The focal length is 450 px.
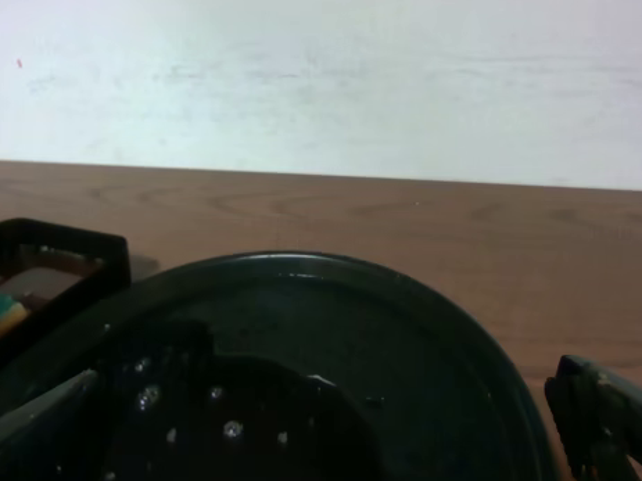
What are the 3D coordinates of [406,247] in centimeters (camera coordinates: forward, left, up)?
(46.2, -8.8, -0.7)

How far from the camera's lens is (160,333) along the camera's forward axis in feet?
1.186

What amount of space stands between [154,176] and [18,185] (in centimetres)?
21.4

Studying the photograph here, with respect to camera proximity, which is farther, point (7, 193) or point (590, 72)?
point (7, 193)

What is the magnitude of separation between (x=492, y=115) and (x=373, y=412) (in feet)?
1.311

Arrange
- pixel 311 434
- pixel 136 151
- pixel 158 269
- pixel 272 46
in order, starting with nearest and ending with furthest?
pixel 311 434, pixel 158 269, pixel 272 46, pixel 136 151

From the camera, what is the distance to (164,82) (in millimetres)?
630

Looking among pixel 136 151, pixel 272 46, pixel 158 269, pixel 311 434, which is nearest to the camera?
pixel 311 434

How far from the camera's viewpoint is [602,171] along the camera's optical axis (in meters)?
0.538

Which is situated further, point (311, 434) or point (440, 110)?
point (440, 110)

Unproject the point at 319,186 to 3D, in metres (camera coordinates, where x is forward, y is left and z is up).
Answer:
(0.607, 0.002, 0.073)

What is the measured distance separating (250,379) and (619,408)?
0.270 metres

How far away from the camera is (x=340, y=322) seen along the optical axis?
36.2 cm

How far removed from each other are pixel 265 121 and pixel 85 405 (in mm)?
568

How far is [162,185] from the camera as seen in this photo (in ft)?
2.120

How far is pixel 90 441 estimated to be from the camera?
0.290 ft

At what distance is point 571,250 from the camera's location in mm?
440

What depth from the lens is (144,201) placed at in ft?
1.959

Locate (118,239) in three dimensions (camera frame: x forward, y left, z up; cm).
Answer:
(42.2, 19.1, 0.1)

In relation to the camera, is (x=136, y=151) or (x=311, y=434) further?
(x=136, y=151)

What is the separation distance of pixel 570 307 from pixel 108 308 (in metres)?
0.385

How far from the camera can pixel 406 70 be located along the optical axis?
0.537 metres

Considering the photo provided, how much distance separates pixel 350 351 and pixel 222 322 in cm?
11.0
